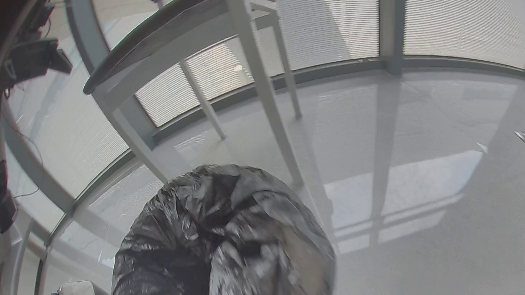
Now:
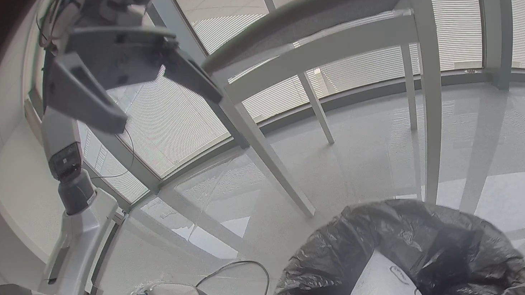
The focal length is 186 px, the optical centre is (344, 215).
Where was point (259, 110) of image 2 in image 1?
[160, 114]
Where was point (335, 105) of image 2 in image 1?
[226, 103]
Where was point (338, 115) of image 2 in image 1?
[233, 111]
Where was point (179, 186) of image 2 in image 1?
[91, 205]
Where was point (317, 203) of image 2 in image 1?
hidden
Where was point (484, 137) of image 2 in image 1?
[362, 116]
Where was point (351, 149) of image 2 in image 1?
[238, 142]
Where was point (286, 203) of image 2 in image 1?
hidden
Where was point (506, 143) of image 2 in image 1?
[383, 118]
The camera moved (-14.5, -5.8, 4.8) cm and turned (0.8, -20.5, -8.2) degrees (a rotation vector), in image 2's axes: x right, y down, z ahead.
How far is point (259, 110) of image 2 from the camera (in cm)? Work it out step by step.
In image 1: (160, 114)
Lens distortion: too large to triangulate
Depth by eye ≈ 100.6 cm
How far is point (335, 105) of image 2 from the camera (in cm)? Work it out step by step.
In image 1: (226, 103)
Lens distortion: too large to triangulate
Depth by eye ≈ 90.4 cm
